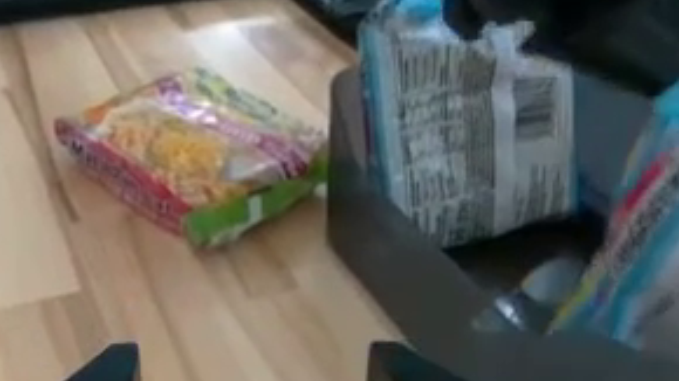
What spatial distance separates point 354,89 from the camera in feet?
1.19

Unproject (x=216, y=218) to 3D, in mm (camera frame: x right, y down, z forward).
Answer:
(-59, 13, 357)

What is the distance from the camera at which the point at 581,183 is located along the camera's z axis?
41.0 centimetres

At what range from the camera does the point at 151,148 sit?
0.38 meters

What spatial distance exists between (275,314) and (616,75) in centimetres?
17.1

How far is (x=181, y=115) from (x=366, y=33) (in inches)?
4.25

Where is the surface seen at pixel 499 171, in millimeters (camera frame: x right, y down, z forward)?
(74, -8, 389)

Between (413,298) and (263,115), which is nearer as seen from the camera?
(413,298)

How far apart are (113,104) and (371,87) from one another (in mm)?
149

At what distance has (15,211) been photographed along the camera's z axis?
37.2cm

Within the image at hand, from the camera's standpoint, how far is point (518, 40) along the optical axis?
37.0cm

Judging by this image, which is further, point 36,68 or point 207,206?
point 36,68

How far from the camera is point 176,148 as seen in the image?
1.230 ft

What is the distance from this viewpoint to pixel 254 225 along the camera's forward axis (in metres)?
0.39

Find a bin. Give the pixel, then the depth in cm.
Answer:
(396, 260), 33.2 cm

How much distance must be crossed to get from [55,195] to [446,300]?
21.3 centimetres

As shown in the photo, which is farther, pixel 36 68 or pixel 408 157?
pixel 36 68

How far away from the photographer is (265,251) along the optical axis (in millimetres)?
376
